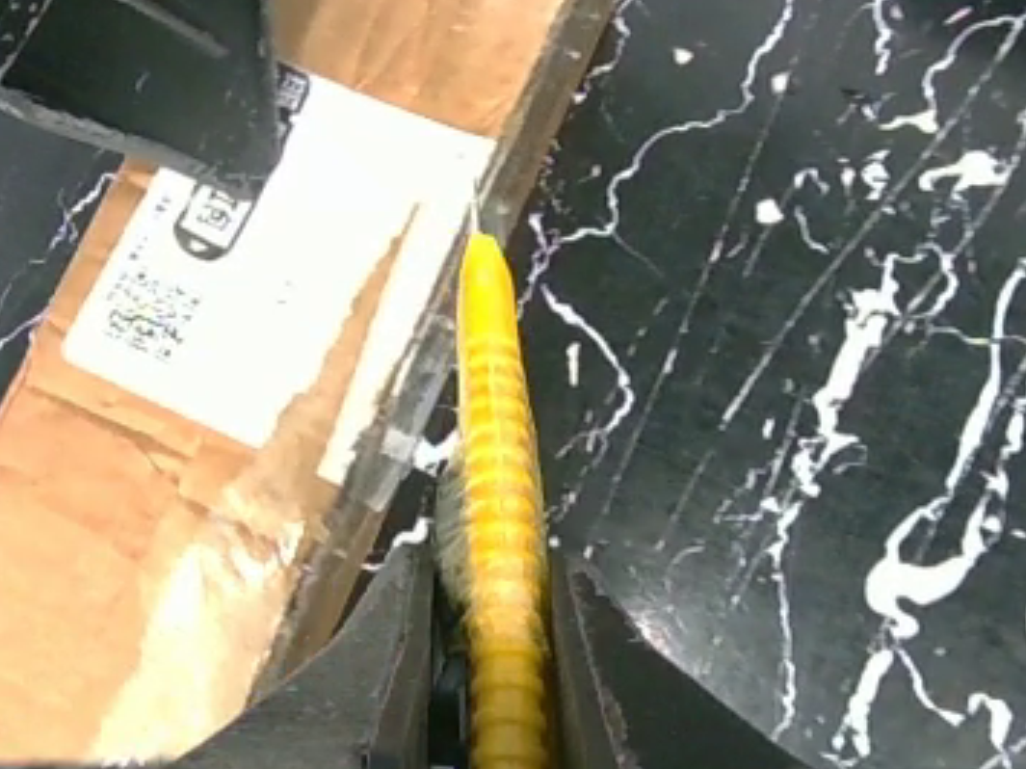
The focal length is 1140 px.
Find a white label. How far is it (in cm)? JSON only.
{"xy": [215, 310], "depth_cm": 22.7}
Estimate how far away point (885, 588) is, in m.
0.281
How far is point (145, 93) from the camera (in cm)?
19.8
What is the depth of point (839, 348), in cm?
29.1
